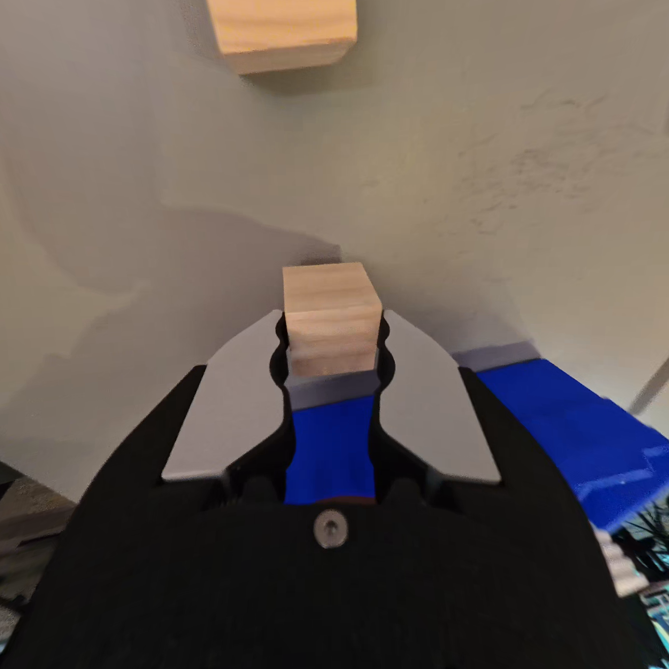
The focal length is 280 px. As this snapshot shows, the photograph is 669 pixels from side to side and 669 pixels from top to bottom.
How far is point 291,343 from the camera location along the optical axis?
12.0 centimetres

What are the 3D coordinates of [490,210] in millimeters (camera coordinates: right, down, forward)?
(87, -69, 157)

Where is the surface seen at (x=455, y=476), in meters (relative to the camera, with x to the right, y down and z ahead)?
(0.027, 0.031, 0.062)

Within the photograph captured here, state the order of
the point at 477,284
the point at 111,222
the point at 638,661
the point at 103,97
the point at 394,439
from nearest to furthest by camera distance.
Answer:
the point at 638,661
the point at 394,439
the point at 103,97
the point at 111,222
the point at 477,284

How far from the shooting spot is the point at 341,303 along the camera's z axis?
0.116 metres

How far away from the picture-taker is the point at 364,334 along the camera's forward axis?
12.3cm

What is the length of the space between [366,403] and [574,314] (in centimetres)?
17.6

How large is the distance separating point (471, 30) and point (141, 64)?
0.126 metres

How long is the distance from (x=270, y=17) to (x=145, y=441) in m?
0.114

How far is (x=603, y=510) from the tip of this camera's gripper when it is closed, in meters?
0.267

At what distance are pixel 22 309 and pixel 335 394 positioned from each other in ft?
0.633

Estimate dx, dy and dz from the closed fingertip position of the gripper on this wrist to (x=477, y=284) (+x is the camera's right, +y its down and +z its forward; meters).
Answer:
(0.095, -0.024, 0.042)

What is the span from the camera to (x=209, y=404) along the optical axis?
7.8cm

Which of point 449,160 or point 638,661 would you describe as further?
point 449,160

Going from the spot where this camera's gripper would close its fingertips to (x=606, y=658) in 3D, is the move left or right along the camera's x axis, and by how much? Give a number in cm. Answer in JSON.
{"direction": "right", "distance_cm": 3.8}

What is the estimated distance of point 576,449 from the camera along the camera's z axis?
0.551 ft

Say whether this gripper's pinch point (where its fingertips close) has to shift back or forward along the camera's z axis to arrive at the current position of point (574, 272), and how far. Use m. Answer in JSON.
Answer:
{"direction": "forward", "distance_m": 0.049}

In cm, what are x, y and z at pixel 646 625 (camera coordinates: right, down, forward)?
(217.8, 203.0, 195.7)

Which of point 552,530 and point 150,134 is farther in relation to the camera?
point 150,134

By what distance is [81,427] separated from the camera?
8.00 inches

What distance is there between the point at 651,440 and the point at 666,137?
0.168 m

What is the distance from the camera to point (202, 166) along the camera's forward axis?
0.404ft

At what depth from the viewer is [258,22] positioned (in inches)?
2.94

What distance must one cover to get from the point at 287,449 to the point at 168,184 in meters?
0.125

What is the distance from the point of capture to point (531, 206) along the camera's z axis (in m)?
0.159

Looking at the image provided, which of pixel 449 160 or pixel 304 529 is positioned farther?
pixel 449 160

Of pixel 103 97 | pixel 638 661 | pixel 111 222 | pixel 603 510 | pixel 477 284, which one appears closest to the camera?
pixel 638 661
